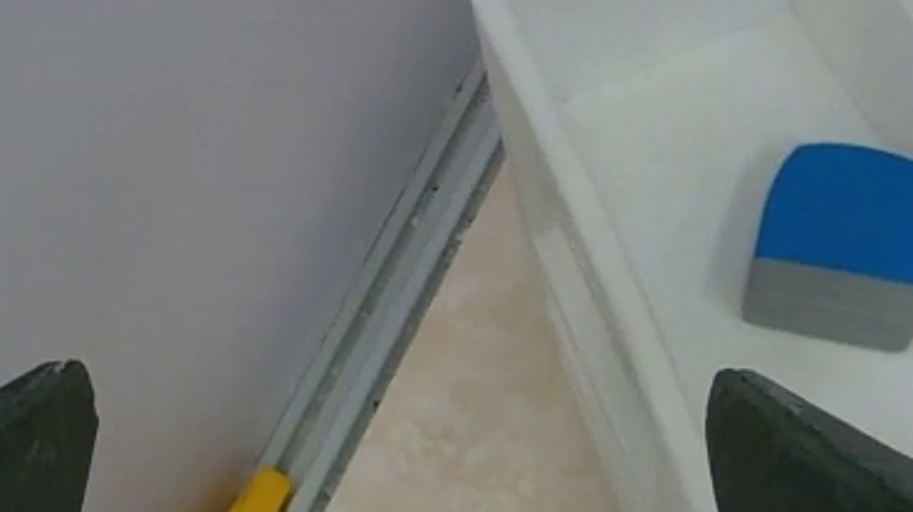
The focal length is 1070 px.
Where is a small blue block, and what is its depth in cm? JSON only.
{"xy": [835, 283], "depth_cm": 27.7}
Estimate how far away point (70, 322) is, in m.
0.398
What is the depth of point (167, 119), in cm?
40.9
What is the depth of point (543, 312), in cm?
53.4
